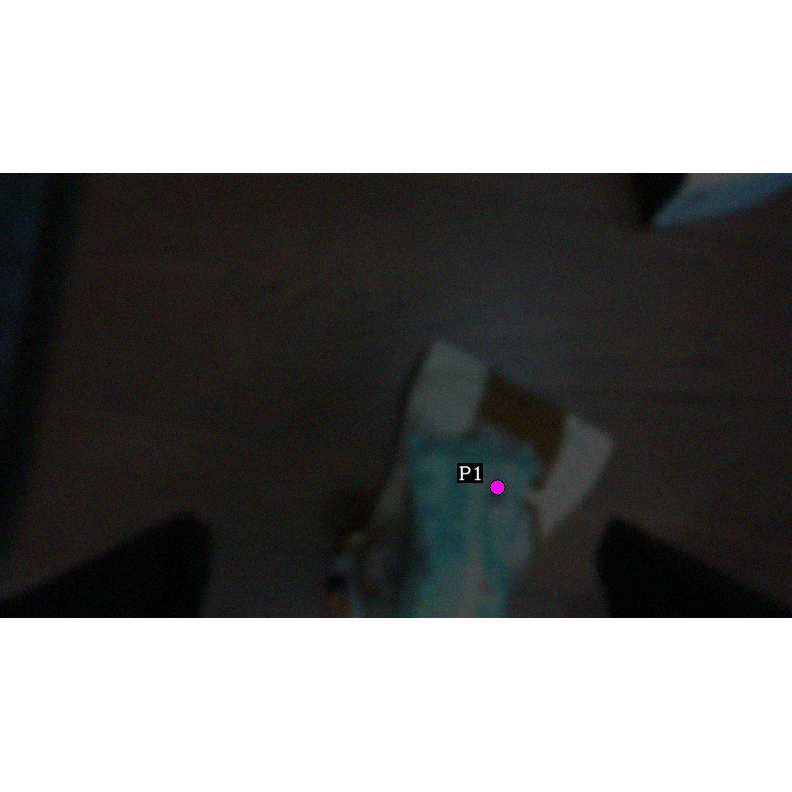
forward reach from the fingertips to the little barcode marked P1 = 12.3 cm
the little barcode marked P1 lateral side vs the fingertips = right
